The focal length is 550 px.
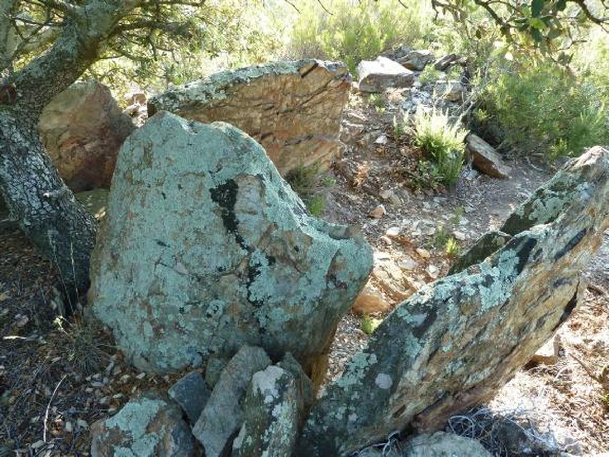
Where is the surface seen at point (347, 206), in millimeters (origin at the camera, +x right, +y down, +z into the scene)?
(544, -270, 6867)

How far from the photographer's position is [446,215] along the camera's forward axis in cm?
721

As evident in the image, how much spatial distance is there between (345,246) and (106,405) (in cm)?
165

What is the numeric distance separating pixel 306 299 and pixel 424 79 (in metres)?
7.12

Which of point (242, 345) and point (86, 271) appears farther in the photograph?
point (86, 271)

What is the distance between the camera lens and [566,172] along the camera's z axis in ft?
11.4

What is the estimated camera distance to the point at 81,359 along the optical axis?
3.31 m

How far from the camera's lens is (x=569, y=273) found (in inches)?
127

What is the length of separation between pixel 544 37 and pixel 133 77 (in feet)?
14.9

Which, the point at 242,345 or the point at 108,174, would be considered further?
the point at 108,174

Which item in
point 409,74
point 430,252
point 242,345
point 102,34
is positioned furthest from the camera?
point 409,74

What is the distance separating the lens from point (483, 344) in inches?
114

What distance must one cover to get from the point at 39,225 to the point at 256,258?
5.83 ft

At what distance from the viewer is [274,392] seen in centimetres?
256

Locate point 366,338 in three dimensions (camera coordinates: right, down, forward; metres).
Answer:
(0.51, 0.90, 4.49)

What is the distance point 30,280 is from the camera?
12.9 feet

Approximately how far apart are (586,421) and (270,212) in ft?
9.30

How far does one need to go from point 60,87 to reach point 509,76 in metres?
7.04

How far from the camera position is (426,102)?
894cm

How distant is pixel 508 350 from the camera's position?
3.14 metres

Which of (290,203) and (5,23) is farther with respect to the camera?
(5,23)

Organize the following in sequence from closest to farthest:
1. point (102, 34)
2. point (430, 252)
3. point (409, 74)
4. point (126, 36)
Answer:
point (102, 34)
point (126, 36)
point (430, 252)
point (409, 74)

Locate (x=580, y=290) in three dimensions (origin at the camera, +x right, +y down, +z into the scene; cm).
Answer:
(171, 38, 339)
